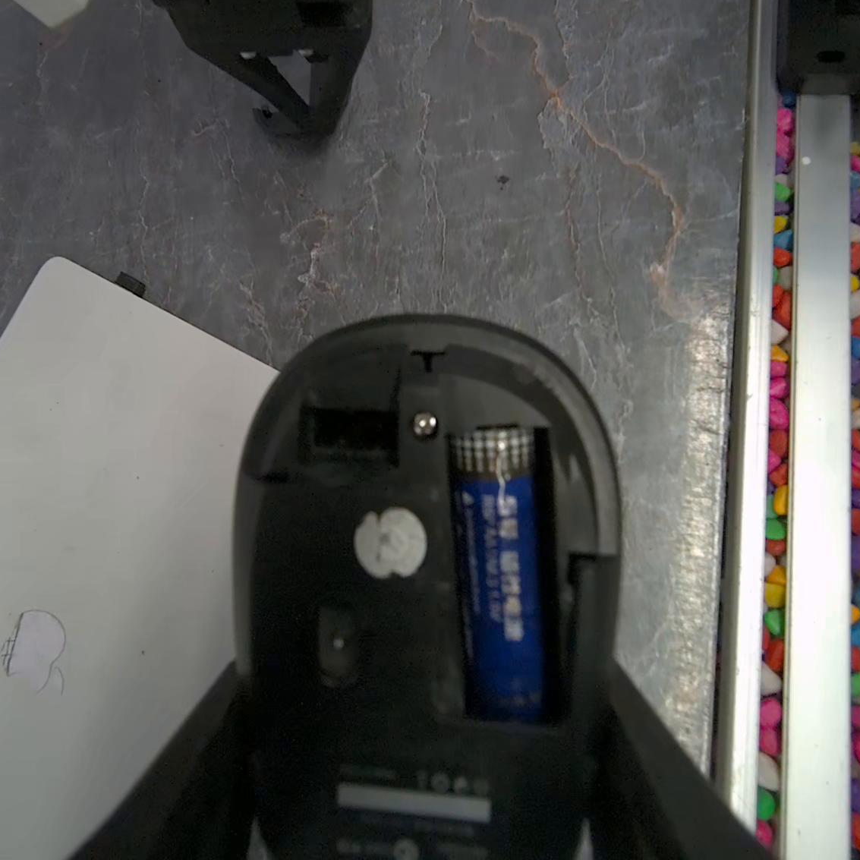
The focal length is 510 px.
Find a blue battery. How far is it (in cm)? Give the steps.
Location: (494, 504)
Opposite edges: (490, 428), (506, 719)
Apparent size = sqrt((506 - 490)^2 + (719 - 428)^2) = 291 px
Physical size: about 3.7 cm
Distance from the camera = focal length * physical size / apparent size = 510 * 3.7 / 291 = 6.5 cm
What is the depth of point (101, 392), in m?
0.262
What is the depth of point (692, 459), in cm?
20.8
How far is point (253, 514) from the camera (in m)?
0.073
